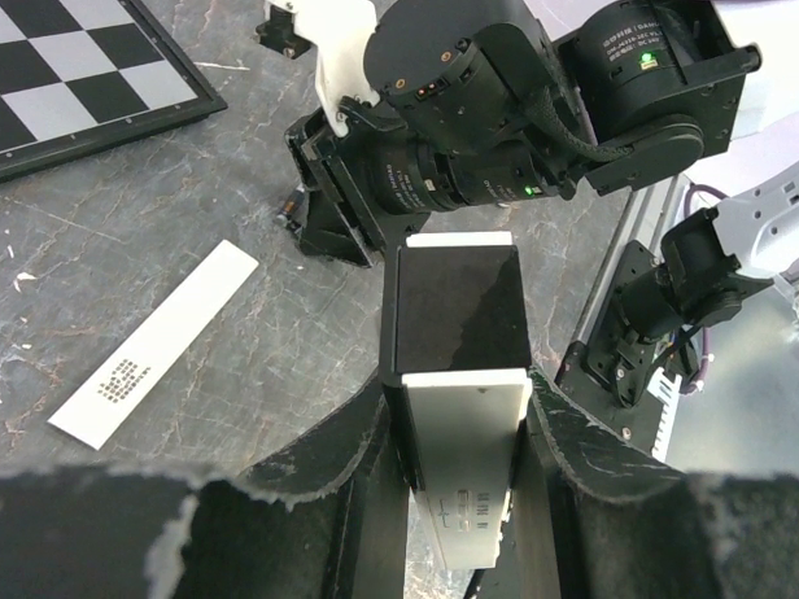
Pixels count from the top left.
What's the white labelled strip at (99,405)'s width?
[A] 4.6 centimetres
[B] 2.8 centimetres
B
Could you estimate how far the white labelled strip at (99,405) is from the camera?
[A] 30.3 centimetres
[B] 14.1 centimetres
A
